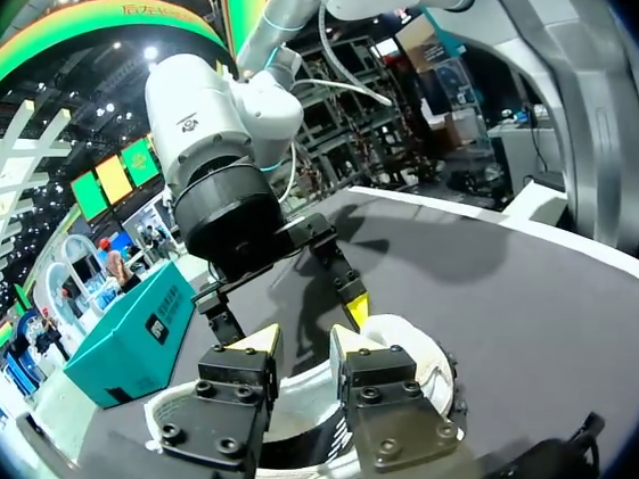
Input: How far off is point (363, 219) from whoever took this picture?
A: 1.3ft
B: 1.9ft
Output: B
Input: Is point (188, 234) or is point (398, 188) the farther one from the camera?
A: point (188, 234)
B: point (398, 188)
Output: B
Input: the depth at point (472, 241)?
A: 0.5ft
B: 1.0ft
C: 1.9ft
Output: B
